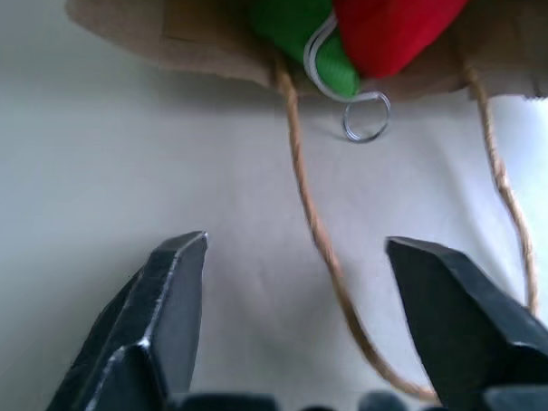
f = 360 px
measured distance the point at column 127, row 321 to the point at column 471, row 225 (meters): 0.121
the point at column 116, row 299 depth (meters): 0.069
estimated depth of the point at column 127, row 321 (meters): 0.061
the point at column 262, row 218 depth (meters): 0.118
the point at column 471, row 225 depth (from camera) (meters): 0.131
the point at column 425, row 170 compared to the point at column 286, row 258, nearer: point at column 286, row 258
Euclidean distance the point at column 425, row 170 to the point at column 205, row 157 (meters): 0.083
